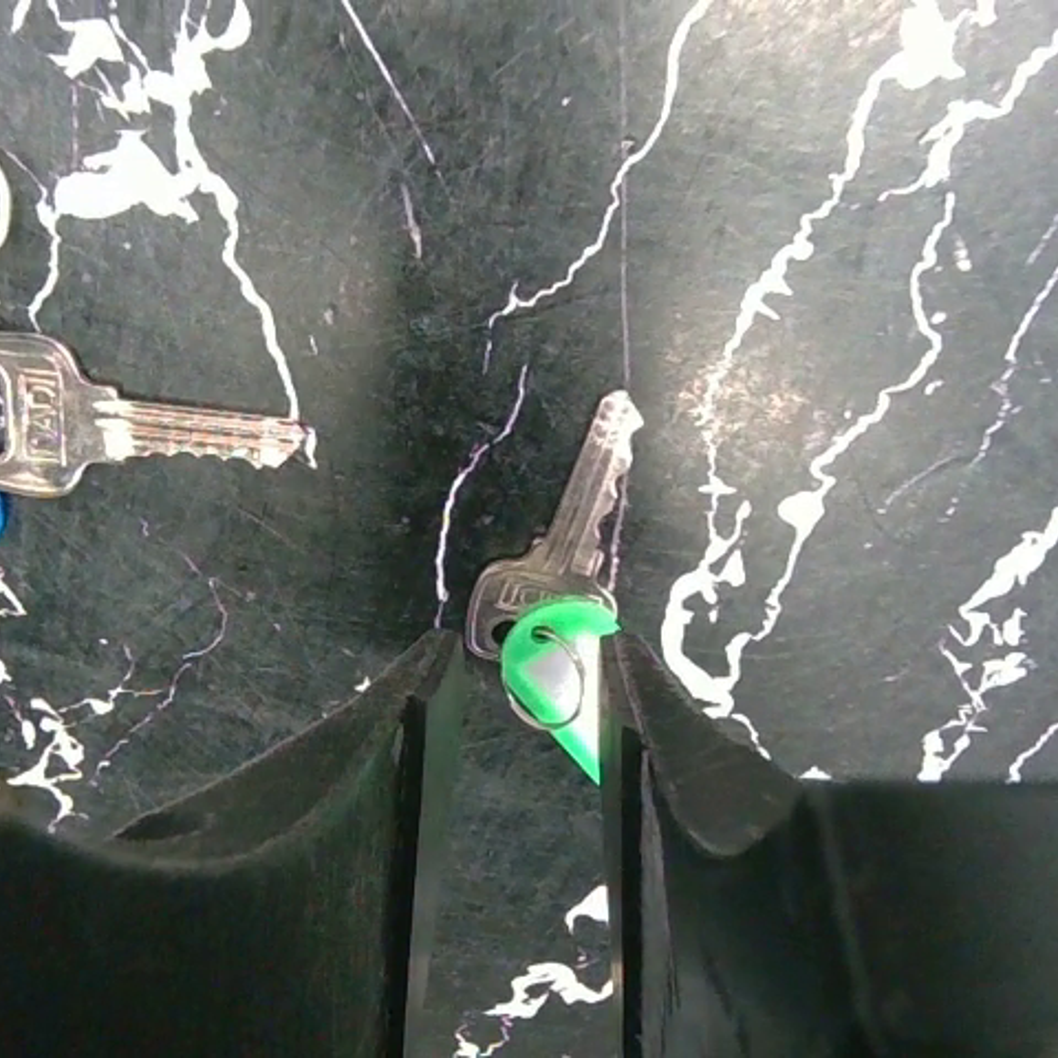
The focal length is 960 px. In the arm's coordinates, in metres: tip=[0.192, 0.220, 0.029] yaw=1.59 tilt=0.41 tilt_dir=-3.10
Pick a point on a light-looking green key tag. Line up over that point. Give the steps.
Light-looking green key tag: at (549, 649)
Spot straight below the gripper: (527, 607)
Offset right in the picture ≈ 0.003 m
Offset up in the picture ≈ -0.008 m
Picture right, in the arm's axes = (cos(yaw), sin(yaw)) = (cos(1.59), sin(1.59)) = (-0.019, 1.000)
Picture up, in the arm's axes = (-sin(yaw), cos(yaw)) = (-1.000, -0.019)
Move = offset right × picture right + offset up × picture up = 0.003 × (-0.019, 1.000) + (-0.008) × (-1.000, -0.019) = (0.008, 0.003) m
Goal = tip + move = (0.192, 0.220) + (0.008, 0.003) = (0.200, 0.223) m
Distance to move = √(0.008² + 0.003²) = 0.009 m
Lined up already (within 0.02 m)? 0.009 < 0.02, so yes
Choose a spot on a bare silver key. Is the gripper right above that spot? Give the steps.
Bare silver key: at (76, 428)
Spot straight below the gripper: (527, 607)
Offset right in the picture ≈ -0.069 m
Offset up in the picture ≈ 0.032 m
Picture right, in the arm's axes = (cos(yaw), sin(yaw)) = (cos(1.59), sin(1.59)) = (-0.019, 1.000)
Picture up, in the arm's axes = (-sin(yaw), cos(yaw)) = (-1.000, -0.019)
Move = offset right × picture right + offset up × picture up = -0.069 × (-0.019, 1.000) + 0.032 × (-1.000, -0.019) = (-0.031, -0.070) m
Goal = tip + move = (0.192, 0.220) + (-0.031, -0.070) = (0.161, 0.150) m
Distance to move = √((-0.031)² + (-0.070)²) = 0.077 m
Lined up (within 0.02 m)? 0.077 ≥ 0.02, so no
